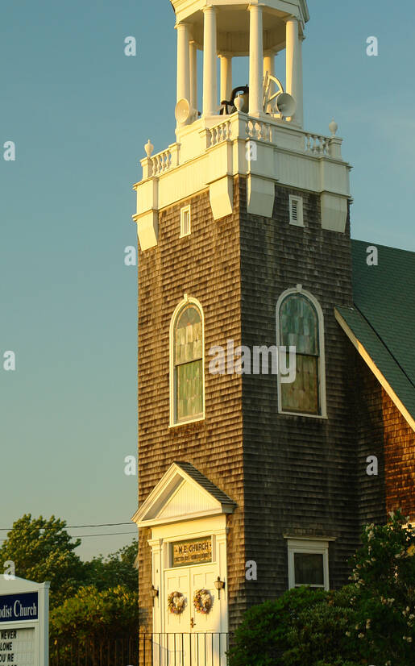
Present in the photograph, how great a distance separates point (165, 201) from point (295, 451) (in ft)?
22.3

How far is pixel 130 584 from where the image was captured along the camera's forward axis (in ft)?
227

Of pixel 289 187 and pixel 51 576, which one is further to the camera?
pixel 51 576

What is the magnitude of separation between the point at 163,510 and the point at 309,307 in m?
5.53

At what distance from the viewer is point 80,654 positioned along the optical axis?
27.9 m

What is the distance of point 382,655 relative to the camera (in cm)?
1832

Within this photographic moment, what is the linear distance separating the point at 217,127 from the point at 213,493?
813cm

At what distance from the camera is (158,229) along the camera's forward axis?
28115 mm

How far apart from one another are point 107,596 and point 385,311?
9766 millimetres

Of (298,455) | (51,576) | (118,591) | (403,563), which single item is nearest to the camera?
(403,563)

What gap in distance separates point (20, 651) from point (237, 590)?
8515 mm

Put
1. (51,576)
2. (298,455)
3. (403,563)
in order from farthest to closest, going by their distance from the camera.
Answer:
(51,576), (298,455), (403,563)

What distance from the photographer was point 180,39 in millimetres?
28627

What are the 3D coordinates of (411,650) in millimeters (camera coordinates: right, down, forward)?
(3165, 4922, 18181)

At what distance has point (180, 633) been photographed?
25.2m

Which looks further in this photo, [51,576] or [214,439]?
[51,576]

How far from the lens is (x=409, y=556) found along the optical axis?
1871 centimetres

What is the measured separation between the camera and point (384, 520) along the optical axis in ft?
81.6

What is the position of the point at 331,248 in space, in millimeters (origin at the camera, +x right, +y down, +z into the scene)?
(2796, -1894, 26888)

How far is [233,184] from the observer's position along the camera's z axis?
2576 cm

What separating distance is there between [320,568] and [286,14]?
1267 centimetres

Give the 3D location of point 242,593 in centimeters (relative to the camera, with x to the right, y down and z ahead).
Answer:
(69, 524, 2378)

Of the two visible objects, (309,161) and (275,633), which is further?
(309,161)
